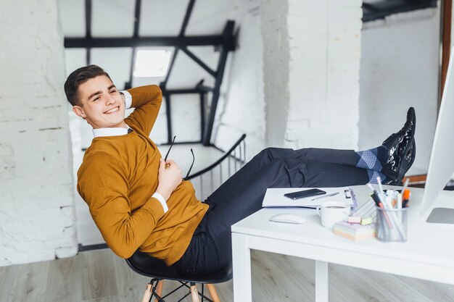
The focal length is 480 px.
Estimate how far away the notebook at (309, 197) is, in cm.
156.4
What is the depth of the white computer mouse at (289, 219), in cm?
134.5
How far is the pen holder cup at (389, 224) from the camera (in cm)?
115.4
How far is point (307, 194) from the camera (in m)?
1.599
